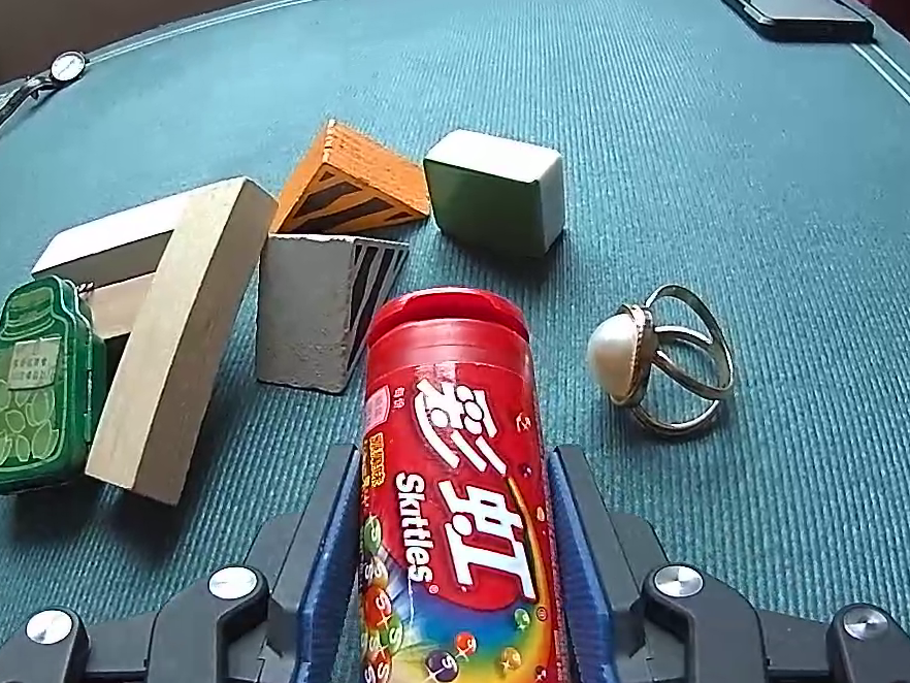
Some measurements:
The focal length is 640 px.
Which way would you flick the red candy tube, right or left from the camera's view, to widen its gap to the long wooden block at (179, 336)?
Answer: Right
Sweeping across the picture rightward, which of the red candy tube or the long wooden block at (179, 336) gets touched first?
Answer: The long wooden block
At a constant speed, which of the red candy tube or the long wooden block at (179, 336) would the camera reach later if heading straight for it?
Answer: The long wooden block
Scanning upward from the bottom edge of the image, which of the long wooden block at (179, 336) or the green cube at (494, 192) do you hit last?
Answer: The green cube
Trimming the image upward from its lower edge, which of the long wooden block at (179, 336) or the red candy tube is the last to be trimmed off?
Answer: The long wooden block
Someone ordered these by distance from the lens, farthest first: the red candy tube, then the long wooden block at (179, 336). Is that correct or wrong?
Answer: Wrong
